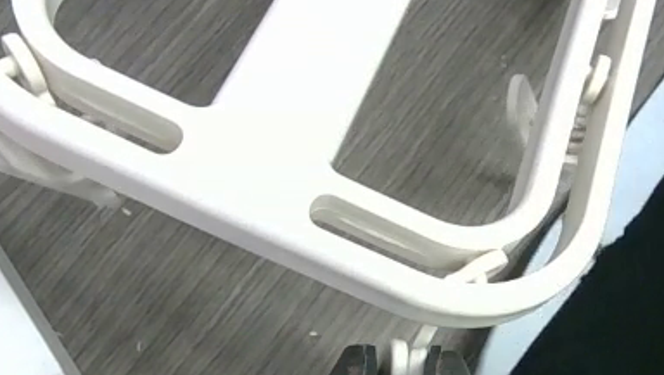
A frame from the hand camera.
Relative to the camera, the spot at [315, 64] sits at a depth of 15.1 centimeters.
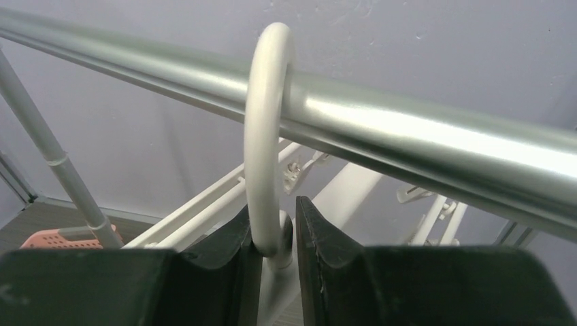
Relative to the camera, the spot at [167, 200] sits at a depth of 72.7 centimeters.
